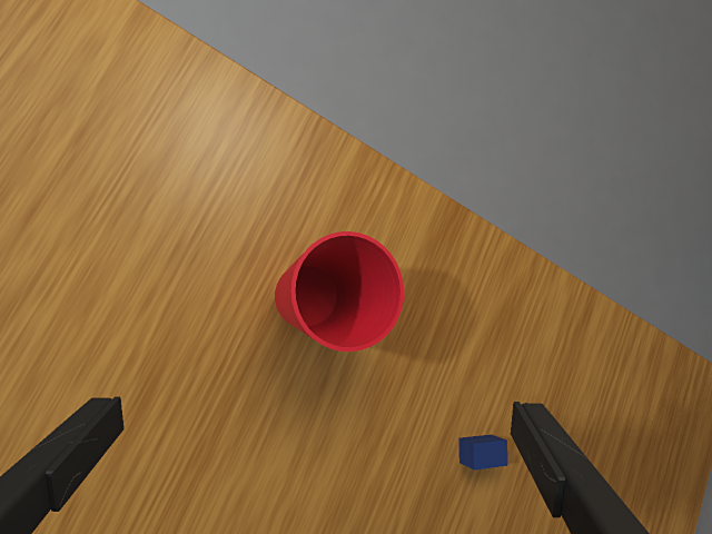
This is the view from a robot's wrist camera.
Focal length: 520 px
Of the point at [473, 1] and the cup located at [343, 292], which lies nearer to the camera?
The cup located at [343, 292]
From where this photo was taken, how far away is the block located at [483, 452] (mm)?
498 millimetres
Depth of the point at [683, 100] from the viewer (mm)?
1632 millimetres
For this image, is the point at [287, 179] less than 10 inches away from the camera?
No
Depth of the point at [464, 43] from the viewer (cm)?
135.0 centimetres
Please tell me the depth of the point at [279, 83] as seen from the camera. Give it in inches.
45.7 inches
